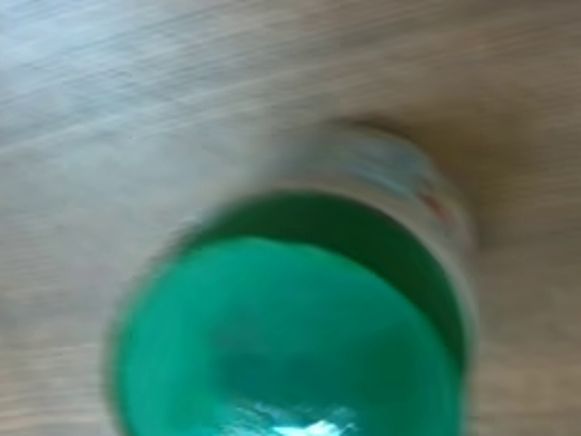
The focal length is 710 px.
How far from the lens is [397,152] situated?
7.00 inches

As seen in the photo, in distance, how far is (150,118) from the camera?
206 mm

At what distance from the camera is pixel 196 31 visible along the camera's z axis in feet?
0.636

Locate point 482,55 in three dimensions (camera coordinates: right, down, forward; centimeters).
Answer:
(4.9, -4.1, 17.8)

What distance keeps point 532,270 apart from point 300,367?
11.2cm

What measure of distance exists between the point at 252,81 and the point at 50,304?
10.4 centimetres

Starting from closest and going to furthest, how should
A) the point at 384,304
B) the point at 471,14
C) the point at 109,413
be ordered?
the point at 384,304 < the point at 471,14 < the point at 109,413

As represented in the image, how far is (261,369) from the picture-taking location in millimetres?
105

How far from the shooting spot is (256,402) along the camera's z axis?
10.5 cm

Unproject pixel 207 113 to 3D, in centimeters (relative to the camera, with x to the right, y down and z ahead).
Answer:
(-2.3, -2.9, 20.1)

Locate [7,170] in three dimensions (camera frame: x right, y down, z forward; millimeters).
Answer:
(-87, -14, 223)

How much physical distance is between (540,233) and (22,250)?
161 mm

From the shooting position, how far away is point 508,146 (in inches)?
7.23

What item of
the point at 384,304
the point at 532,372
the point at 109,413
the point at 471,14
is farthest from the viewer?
the point at 109,413

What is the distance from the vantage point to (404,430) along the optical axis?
0.104 m

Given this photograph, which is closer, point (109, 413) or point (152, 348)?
point (152, 348)

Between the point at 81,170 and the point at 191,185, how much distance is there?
0.035 metres

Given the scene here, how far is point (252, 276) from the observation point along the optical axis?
0.105m

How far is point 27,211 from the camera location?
8.92 inches

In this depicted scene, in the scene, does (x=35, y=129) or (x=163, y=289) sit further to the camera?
(x=35, y=129)

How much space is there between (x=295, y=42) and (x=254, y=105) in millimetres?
21

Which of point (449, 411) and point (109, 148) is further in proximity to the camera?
point (109, 148)

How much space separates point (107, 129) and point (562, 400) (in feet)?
0.516
